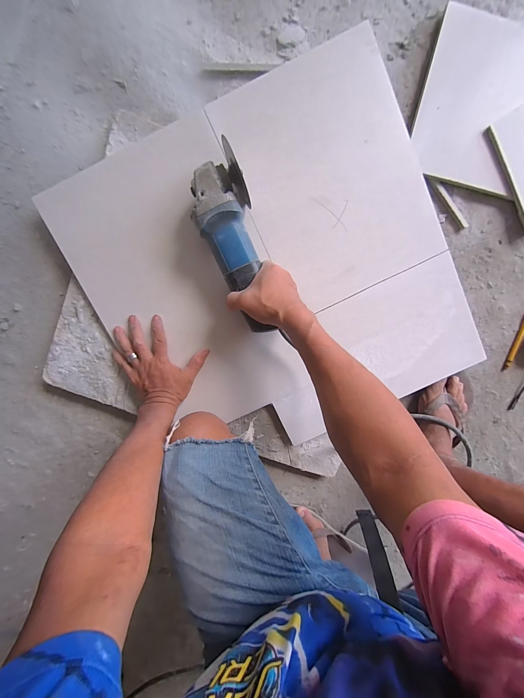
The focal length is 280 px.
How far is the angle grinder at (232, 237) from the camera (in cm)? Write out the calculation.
Edge pixels: (222, 135), (263, 333)
True span ~ 31.6 cm
Span in the image = sqrt((263 - 222)**2 + (333 - 135)**2) = 202 px
Depth = focal length * true span / span in the image = 280 * 31.6 / 202 = 43.8 cm
